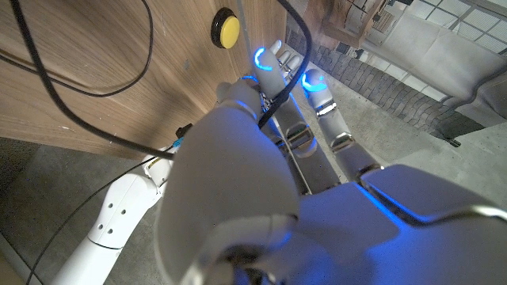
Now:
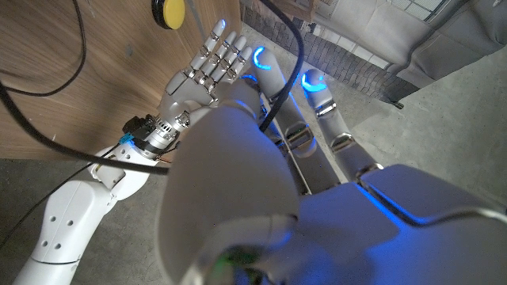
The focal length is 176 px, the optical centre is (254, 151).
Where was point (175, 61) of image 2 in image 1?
[222, 77]
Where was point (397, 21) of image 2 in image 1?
[462, 53]
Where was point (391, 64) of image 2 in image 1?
[450, 97]
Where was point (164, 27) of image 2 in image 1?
[218, 46]
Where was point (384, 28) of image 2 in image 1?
[445, 58]
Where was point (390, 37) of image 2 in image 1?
[451, 69]
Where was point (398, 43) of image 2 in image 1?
[462, 76]
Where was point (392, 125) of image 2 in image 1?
[444, 164]
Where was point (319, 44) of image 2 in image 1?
[365, 70]
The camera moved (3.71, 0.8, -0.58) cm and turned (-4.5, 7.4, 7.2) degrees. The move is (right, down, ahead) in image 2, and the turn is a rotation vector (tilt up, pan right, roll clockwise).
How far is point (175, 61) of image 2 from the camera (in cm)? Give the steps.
Match in image 1: (222, 77)
Lens distortion: small, but non-square pixels can throw off triangulation
Depth by eye ≈ 55.0 cm
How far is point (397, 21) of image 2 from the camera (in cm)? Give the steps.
Match in image 1: (462, 53)
Lens distortion: small, but non-square pixels can throw off triangulation
Depth by eye ≈ 54.6 cm
